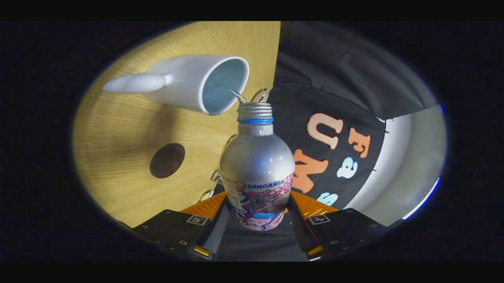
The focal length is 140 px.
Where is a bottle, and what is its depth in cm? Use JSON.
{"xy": [258, 164], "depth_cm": 8.7}
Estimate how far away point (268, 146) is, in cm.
9.2
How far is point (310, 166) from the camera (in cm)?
92.4
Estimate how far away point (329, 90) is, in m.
0.990
